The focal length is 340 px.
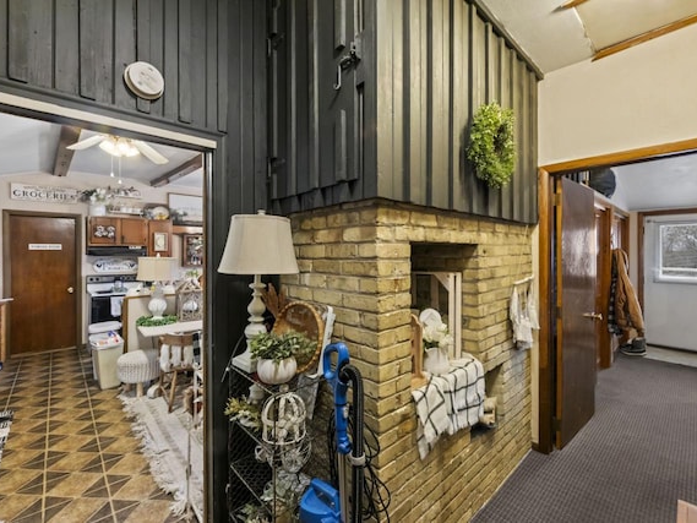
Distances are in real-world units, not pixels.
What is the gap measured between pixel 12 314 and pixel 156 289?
8.00 feet

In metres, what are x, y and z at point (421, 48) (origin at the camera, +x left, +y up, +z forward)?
(-0.33, 0.94, 1.49)

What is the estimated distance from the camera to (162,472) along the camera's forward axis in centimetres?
235

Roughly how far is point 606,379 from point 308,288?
13.4 ft

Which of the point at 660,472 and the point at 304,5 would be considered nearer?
the point at 304,5

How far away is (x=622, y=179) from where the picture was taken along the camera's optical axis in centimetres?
439

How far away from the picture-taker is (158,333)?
140 inches

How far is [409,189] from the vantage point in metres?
1.41

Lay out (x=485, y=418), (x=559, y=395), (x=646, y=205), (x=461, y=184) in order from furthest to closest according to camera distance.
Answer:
1. (x=646, y=205)
2. (x=559, y=395)
3. (x=485, y=418)
4. (x=461, y=184)

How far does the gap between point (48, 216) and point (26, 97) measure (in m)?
4.91

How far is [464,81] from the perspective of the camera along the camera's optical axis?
1.74 meters

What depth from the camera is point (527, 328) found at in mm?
2245

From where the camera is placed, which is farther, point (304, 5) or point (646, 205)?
point (646, 205)

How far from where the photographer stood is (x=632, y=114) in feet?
6.86

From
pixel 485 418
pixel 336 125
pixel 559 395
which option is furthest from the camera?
pixel 559 395

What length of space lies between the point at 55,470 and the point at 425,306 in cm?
281

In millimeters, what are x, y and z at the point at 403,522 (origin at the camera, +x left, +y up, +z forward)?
(-242, -1133, 1461)

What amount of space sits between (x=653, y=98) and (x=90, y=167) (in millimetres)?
6278

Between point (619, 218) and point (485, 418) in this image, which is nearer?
point (485, 418)

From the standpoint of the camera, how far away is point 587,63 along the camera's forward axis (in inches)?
89.4

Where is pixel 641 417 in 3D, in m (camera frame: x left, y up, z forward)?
(-2.63, -1.40, 2.98)

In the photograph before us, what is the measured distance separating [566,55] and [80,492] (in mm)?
4277

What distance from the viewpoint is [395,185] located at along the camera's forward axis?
1357 millimetres
